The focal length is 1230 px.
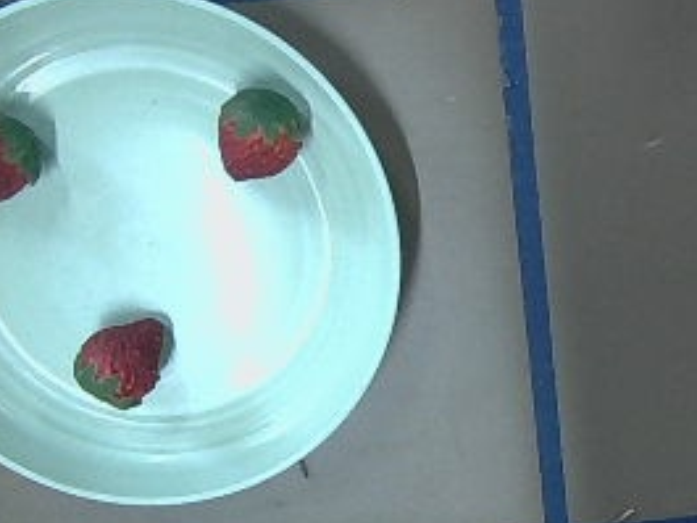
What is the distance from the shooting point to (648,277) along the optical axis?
1.567 ft

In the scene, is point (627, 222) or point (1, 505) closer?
point (627, 222)

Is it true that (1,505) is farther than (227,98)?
Yes

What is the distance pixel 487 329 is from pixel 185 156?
0.443ft

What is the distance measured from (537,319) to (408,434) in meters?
0.072

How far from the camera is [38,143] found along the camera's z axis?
1.579 feet

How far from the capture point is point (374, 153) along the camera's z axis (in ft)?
1.478

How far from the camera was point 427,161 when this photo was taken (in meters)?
0.476

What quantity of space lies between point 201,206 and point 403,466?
13.4 cm

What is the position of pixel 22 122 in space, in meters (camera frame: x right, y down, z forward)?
(-0.120, -0.052, 0.480)

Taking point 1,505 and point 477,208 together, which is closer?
point 477,208

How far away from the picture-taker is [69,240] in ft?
1.618

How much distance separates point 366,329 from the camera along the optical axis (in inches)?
18.63

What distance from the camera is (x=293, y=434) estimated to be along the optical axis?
0.487 meters

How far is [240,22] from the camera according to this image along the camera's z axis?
44.3cm

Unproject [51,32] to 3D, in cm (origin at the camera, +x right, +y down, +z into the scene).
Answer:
(-10.5, -8.2, 46.2)

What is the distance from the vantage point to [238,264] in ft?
1.600

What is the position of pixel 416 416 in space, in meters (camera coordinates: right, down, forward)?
(0.028, 0.063, 0.503)

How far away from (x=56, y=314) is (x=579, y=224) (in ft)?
0.680

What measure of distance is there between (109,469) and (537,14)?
0.243m

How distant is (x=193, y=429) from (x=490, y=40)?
0.633ft
